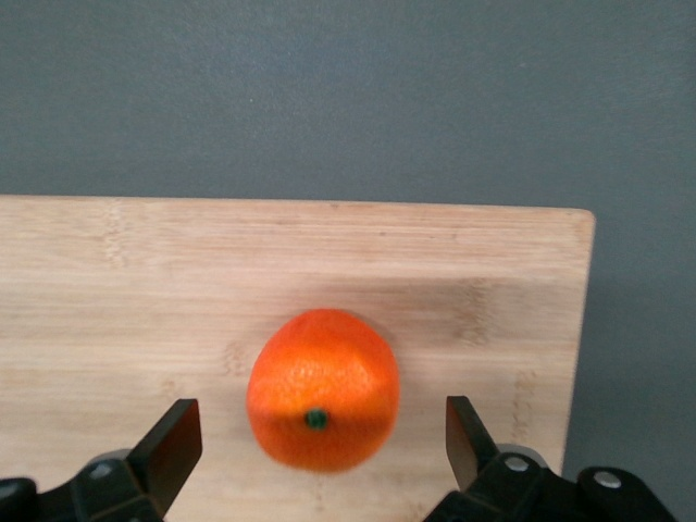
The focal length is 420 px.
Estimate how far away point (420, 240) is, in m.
0.209
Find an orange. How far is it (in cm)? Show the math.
Location: (323, 381)
Edge pixels: (308, 470), (340, 310)
Span in the image = √((340 - 308)² + (470 - 310)²) = 163 px
Physical span ≈ 7.2 cm
Distance from the camera = focal length · physical span / span in the image = 420 · 7.2 / 163 = 18.6 cm
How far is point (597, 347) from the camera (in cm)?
23.3
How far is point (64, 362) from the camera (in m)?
0.225
